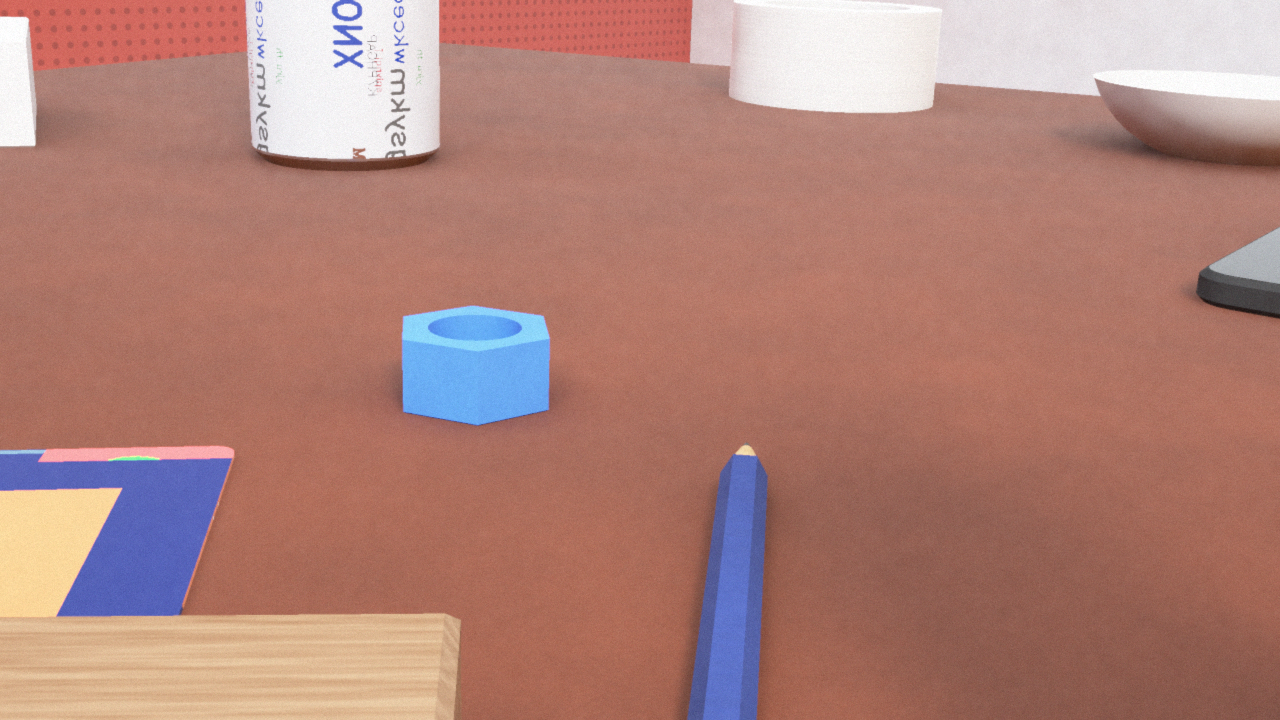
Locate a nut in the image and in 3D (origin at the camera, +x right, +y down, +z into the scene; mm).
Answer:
[475, 367], at (-28, 1, 239)

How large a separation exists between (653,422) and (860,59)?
0.470 meters

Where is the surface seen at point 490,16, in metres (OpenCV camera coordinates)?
(-0.416, -0.956, 3.899)

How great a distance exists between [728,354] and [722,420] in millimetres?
41

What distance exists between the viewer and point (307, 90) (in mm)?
466

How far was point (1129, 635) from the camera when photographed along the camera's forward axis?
0.178m

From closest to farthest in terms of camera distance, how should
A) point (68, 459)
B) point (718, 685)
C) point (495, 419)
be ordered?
point (718, 685), point (68, 459), point (495, 419)

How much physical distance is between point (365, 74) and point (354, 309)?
0.179 m

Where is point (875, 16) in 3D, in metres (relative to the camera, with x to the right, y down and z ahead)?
(0.113, -0.165, 0.673)

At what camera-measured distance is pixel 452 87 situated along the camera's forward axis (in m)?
0.726

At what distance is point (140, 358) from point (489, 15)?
3.761 m

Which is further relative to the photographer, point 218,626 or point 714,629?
point 714,629

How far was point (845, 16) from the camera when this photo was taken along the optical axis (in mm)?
672

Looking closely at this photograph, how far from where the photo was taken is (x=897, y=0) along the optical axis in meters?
4.053

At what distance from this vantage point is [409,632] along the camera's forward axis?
0.126 meters

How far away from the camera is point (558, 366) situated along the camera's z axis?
0.277 meters

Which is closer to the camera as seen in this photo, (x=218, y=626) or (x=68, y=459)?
(x=218, y=626)

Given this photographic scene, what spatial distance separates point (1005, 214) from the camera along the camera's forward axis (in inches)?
17.58
